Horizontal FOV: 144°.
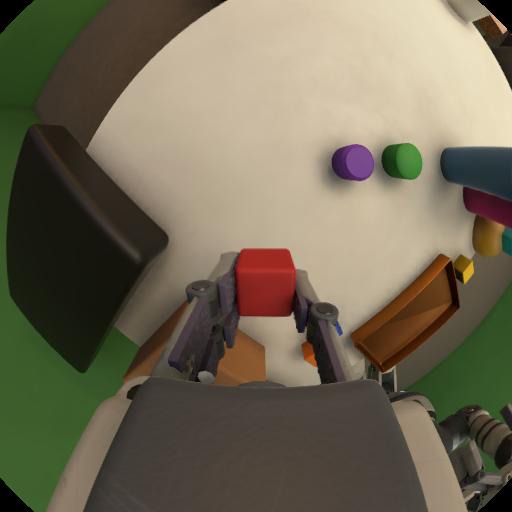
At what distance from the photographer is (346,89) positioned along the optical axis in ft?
0.550

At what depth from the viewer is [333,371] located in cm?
6.0

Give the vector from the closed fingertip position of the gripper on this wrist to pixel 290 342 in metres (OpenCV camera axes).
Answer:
(0.051, 0.117, 0.180)

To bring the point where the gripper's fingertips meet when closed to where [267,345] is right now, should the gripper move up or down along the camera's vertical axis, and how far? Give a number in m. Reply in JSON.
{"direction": "down", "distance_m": 0.123}

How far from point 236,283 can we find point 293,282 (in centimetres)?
3.2

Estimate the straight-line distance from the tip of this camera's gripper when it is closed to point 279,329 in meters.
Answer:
0.193

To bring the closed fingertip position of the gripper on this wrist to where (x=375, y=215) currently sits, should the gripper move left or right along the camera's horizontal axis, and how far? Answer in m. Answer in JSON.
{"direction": "right", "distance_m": 0.148}

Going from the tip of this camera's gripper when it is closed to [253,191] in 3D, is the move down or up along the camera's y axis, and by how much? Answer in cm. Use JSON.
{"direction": "up", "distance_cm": 9.7}

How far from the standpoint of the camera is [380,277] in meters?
0.263

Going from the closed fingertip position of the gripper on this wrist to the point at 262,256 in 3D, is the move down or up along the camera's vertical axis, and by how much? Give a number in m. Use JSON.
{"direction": "up", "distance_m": 0.024}

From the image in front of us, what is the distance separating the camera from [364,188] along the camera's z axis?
21.5cm

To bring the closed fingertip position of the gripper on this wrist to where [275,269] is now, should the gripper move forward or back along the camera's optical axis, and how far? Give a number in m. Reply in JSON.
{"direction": "back", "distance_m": 0.022}

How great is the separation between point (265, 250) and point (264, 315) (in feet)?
0.137

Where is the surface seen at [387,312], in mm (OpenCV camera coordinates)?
(209, 90, 270)

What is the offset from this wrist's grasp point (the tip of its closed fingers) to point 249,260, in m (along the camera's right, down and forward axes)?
(-0.009, -0.021, -0.012)

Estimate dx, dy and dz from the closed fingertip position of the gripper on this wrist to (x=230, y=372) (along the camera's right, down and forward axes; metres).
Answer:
(-0.036, 0.116, 0.086)

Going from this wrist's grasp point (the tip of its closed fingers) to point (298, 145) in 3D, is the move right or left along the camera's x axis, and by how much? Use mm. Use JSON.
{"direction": "right", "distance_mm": 41}

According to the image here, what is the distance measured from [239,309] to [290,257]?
4.4 centimetres

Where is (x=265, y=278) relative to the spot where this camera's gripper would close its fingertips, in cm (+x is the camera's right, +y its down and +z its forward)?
(-0.1, -1.2, -2.1)

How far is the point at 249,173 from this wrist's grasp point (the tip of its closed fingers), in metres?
0.143
